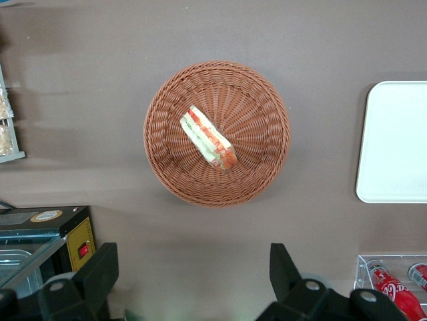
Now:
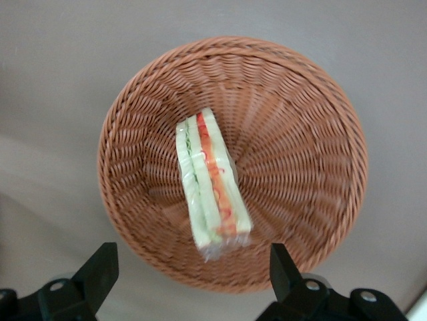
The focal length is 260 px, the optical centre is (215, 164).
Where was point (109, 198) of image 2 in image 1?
[158, 172]
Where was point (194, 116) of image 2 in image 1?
[187, 112]
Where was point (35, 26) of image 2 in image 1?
[88, 101]
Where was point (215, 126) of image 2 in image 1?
[198, 111]
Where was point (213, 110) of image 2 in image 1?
[195, 105]
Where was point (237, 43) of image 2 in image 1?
[193, 67]
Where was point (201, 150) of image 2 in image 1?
[196, 124]
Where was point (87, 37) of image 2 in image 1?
[116, 95]
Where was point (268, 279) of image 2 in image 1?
[261, 184]
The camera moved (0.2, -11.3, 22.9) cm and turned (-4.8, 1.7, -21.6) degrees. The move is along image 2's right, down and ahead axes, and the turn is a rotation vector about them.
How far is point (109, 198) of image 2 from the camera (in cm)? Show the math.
In image 1: (158, 172)
Lens distortion: small
Corrected for the turn = (158, 172) rotated by (4.8, -1.7, 21.6) degrees = (155, 127)
Shift in y = 127 - 198 = -71 px
Pixels from centre = 127 - 164 = -37 px
Depth = (focal length * move down - pixels from centre * move ahead) / shift = (260 * (-11.3) - (-37) * 22.9) / (-71) = (-2938 - (-847.3)) / (-71) = -2090.7 / (-71) = 29.4 cm
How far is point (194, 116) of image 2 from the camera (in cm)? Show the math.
In image 1: (187, 112)
Lens distortion: small
Corrected for the turn = (187, 112) rotated by (4.8, -1.7, 21.6) degrees = (204, 81)
Shift in y = 81 - 116 = -35 px
Pixels from centre = 81 - 164 = -83 px
Depth = (focal length * move down - pixels from centre * move ahead) / shift = (260 * (-11.3) - (-83) * 22.9) / (-35) = (-2938 - (-1900.7)) / (-35) = -1037.3 / (-35) = 29.6 cm
